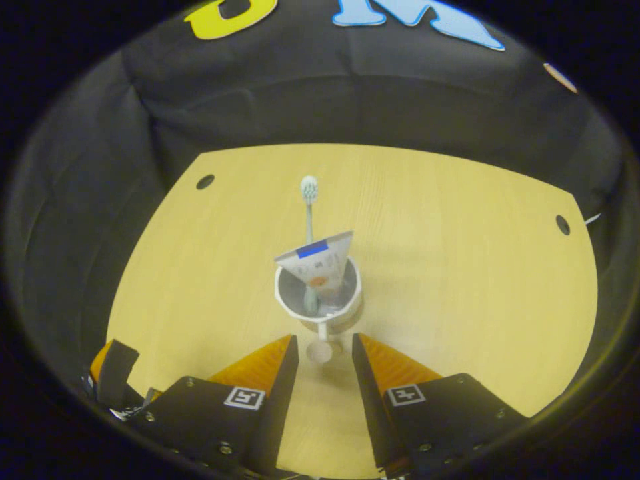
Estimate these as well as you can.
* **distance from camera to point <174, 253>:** 15.5in
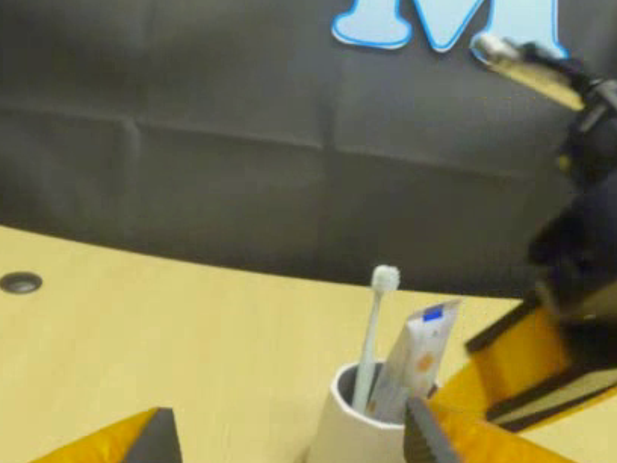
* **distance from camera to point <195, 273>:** 29.6in
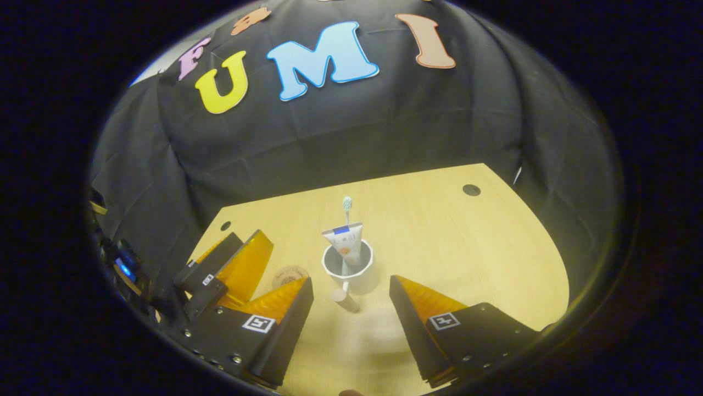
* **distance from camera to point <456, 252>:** 11.7in
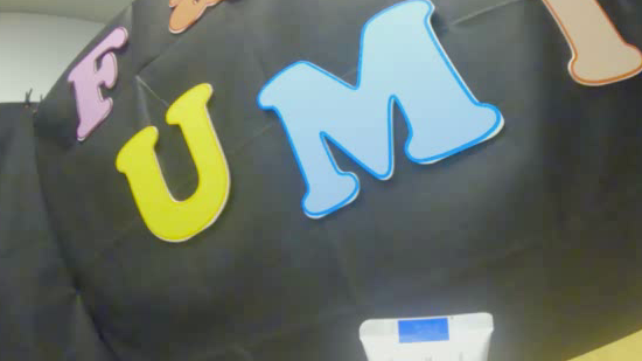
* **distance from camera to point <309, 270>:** 23.8in
